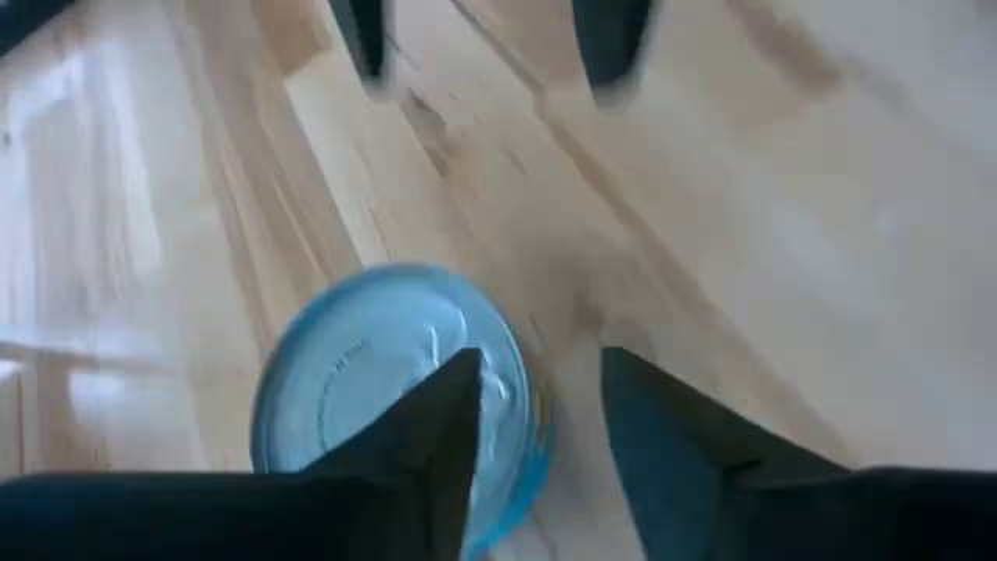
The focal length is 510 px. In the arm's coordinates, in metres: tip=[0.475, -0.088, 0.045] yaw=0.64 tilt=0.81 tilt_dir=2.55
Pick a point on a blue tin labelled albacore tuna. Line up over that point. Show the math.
Blue tin labelled albacore tuna: at (376, 334)
Where the gripper would land: (589, 408)
Gap right in the image: about -0.052 m
Gap up in the image: about 0.017 m
Image right, in the arm's axes = (cos(yaw), sin(yaw)) = (cos(0.64), sin(0.64)) = (0.802, 0.597)
Image up, in the arm's axes = (-sin(yaw), cos(yaw)) = (-0.597, 0.802)
Move = gap right * image right + gap up * image up = -0.052 * (0.802, 0.597) + 0.017 * (-0.597, 0.802) = (-0.052, -0.017) m
Goal = tip + move = (0.475, -0.088) + (-0.052, -0.017) = (0.423, -0.105) m
Distance to move = sqrt((-0.052)^2 + (-0.017)^2) = 0.055 m
Lined up to begin with (within 0.02 m)? 0.055 >= 0.02, so no
